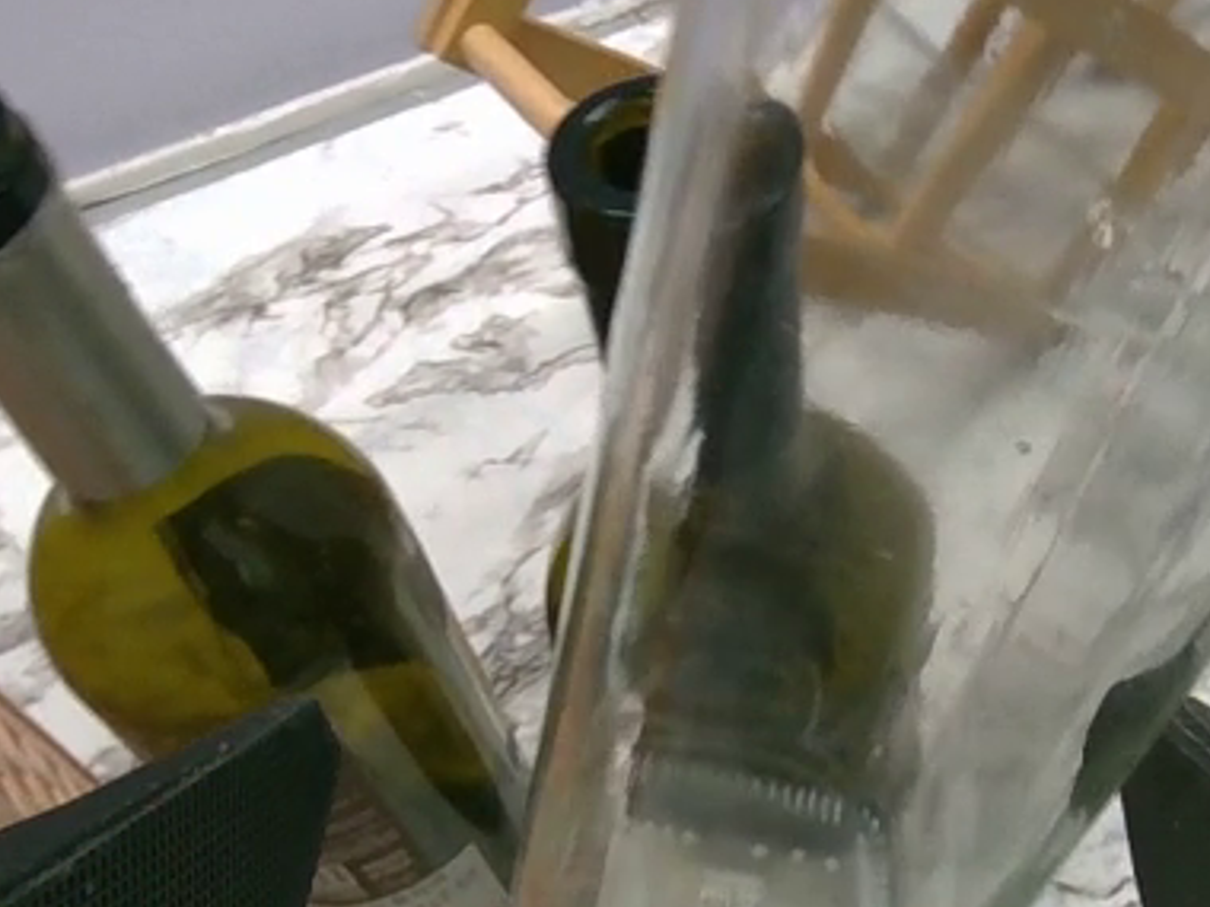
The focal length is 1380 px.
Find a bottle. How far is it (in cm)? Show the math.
Pixel: (227, 568)
Opposite edges: (51, 651), (288, 411)
Size in the image = √((288 - 51)² + (651 - 411)²) = 337 px
Real size ≈ 6.2 cm
Depth = focal length · real size / size in the image = 1380 · 6.2 / 337 = 25.4 cm
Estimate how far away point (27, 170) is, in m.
0.194
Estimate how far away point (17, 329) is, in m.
0.205
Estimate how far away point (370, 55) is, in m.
0.658
